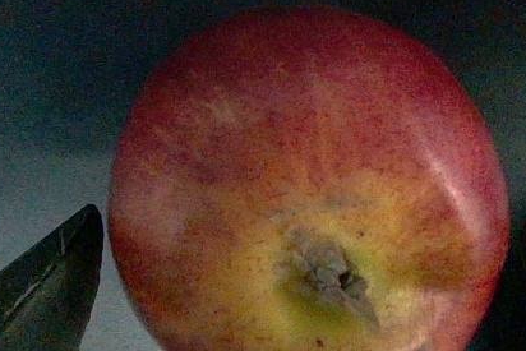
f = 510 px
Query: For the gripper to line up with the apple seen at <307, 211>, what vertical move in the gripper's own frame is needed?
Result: up: 0.023 meters
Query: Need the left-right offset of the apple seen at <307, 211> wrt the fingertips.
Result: left: 0.003 meters
